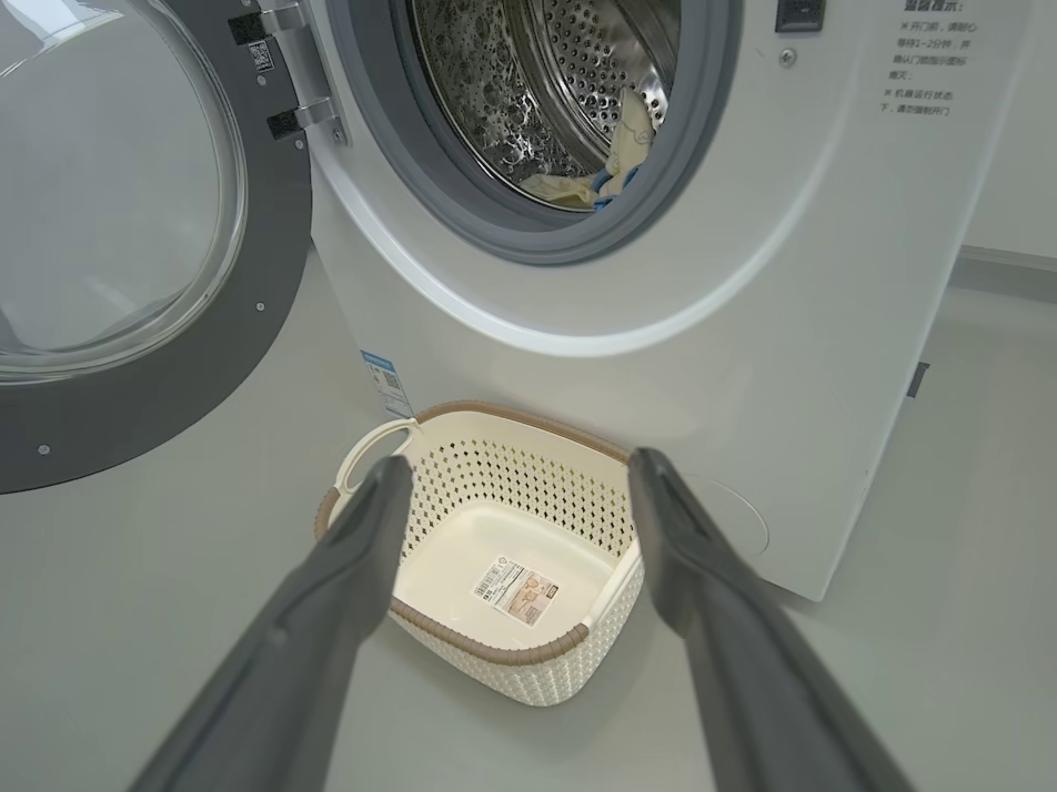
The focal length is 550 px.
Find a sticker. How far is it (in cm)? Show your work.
Position in the image: (515, 589)
Edge pixels: (488, 571), (545, 609)
Span in the image = √((545 - 488)² + (609 - 571)²) = 69 px
Real span ≈ 7.2 cm
Depth = focal length · real span / span in the image = 550 · 7.2 / 69 = 57.4 cm
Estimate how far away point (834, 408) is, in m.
0.35
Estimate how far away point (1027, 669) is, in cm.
42.8
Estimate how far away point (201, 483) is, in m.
0.77
